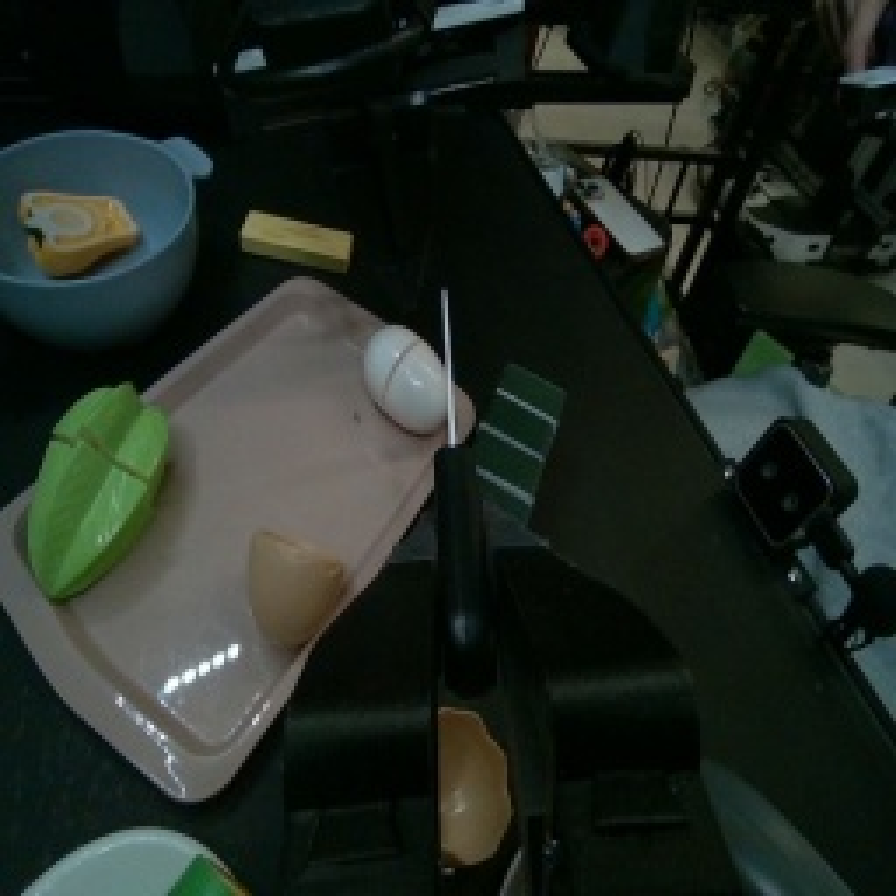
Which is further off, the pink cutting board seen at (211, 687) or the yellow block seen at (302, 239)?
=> Given the pink cutting board seen at (211, 687) and the yellow block seen at (302, 239), the farther one from the lens is the yellow block.
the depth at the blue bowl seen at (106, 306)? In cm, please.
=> The blue bowl seen at (106, 306) is at a depth of 33 centimeters.
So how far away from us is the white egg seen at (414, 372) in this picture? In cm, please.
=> The white egg seen at (414, 372) lies at roughly 35 centimeters from the camera.
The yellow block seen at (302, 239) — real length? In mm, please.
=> The true length of the yellow block seen at (302, 239), not its pixel size, is 85 millimeters.
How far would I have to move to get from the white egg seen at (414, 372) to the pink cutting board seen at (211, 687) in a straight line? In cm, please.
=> Taking depth into account, the white egg seen at (414, 372) and the pink cutting board seen at (211, 687) are 17 centimeters apart.
